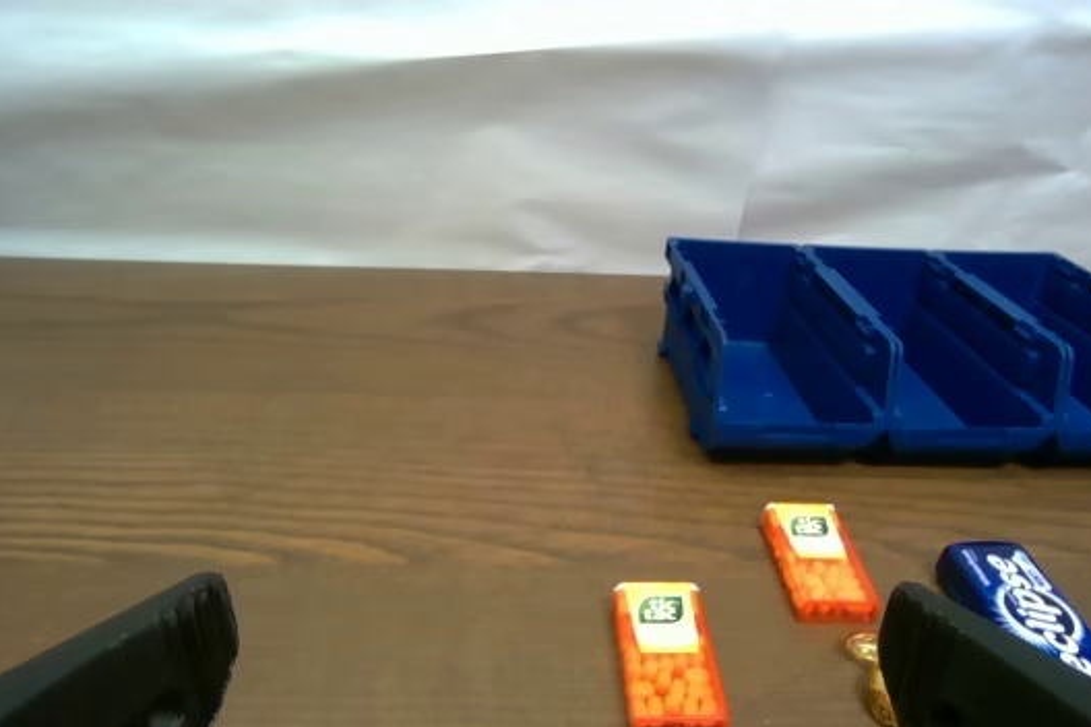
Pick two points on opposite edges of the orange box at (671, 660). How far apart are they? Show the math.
Real size: about 3.7 cm
Endpoints: (622, 667), (713, 655)
Apparent size = sqrt((713 - 622)^2 + (667 - 655)^2) = 92 px
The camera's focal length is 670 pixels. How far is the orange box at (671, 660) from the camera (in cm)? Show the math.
Depth = focal length * real size / apparent size = 670 * 3.7 / 92 = 26.9 cm
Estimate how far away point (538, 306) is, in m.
0.566
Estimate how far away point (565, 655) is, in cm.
28.3
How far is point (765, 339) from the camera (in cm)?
51.5
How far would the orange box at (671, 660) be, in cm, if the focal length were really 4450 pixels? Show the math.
Depth = focal length * real size / apparent size = 4450 * 3.7 / 92 = 179.0 cm
